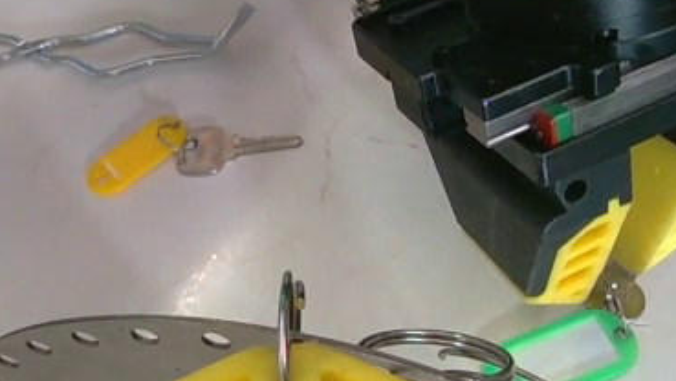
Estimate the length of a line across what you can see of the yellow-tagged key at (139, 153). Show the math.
Physical size ≈ 4.8 cm
Endpoints: (91, 190), (181, 123)
Size in pixels = sqrt((181 - 91)^2 + (190 - 123)^2) = 112 px
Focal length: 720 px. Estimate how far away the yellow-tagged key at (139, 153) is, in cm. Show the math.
Depth = focal length * physical size / size in pixels = 720 * 4.8 / 112 = 30.9 cm
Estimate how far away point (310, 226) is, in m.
0.276
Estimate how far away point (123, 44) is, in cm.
36.7
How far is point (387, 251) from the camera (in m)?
0.263
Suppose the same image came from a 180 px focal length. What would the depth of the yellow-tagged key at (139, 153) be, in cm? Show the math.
Depth = focal length * physical size / size in pixels = 180 * 4.8 / 112 = 7.7 cm
